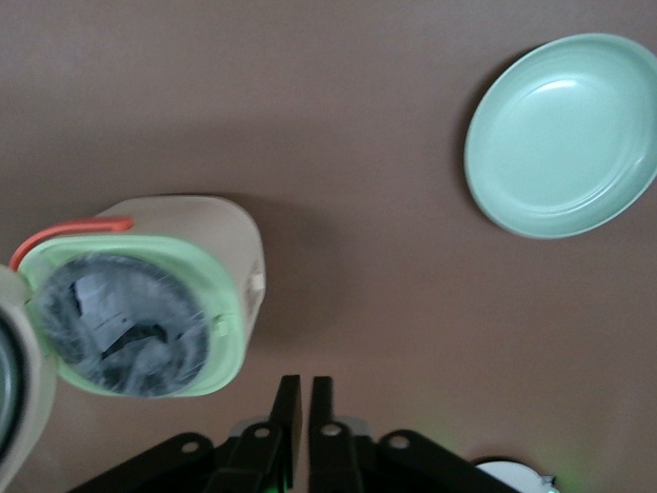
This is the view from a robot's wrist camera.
Prompt: Is the camera closer to the spot at [107, 107] than to the spot at [2, 379]? Write 1 for yes and 0 for no.
Response: 0

Prompt: Judging from the image, how far is the open cooker near [233, 258] from the spot at [360, 83] in mm?
Response: Roughly 216 millimeters.

Prompt: am i right that the spot at [621, 42] is further from camera than the spot at [35, 176]
Write 1 for yes and 0 for no.
Response: 0

Prompt: Relative to the camera, is the spot at [300, 311] farther off than the open cooker near [233, 258]? Write 1 for yes and 0 for no.
Response: 1

Prompt: Could you estimate how far the spot at [523, 47] is from the camera in mm?
Response: Roughly 388 millimeters.

Prompt: the depth at the spot at [360, 83] in mm?
Response: Roughly 409 millimeters.

